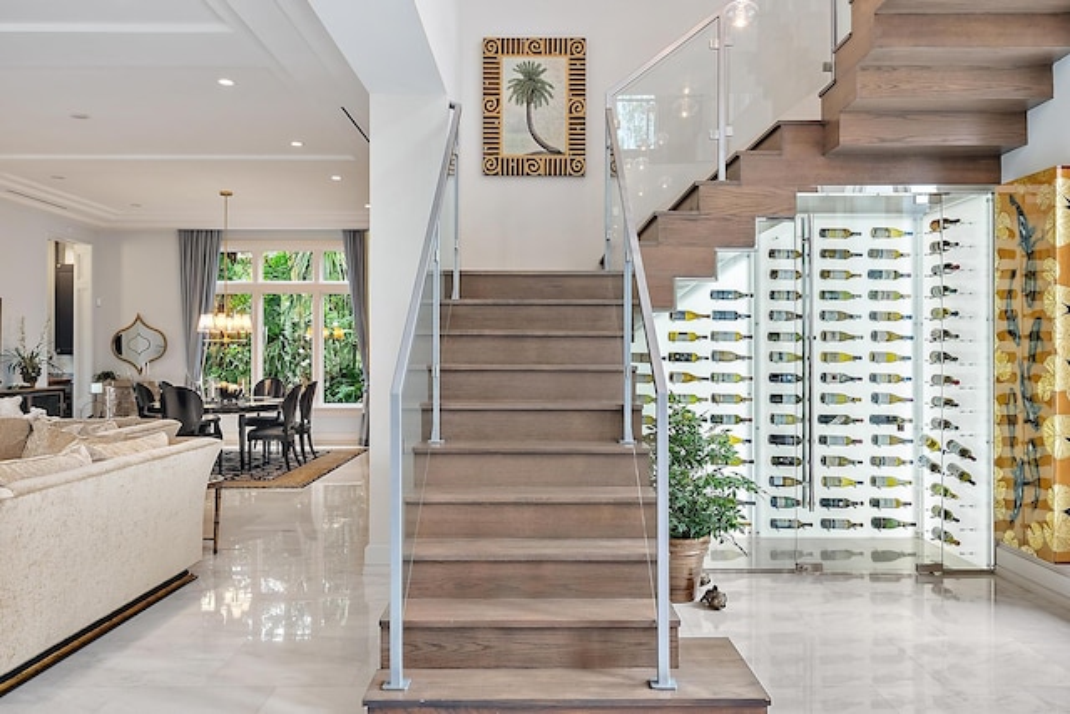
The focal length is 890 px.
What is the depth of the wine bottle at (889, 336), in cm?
562.5
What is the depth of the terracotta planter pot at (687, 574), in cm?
462.9
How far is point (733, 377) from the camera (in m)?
5.629
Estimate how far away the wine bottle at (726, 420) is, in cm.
561.3
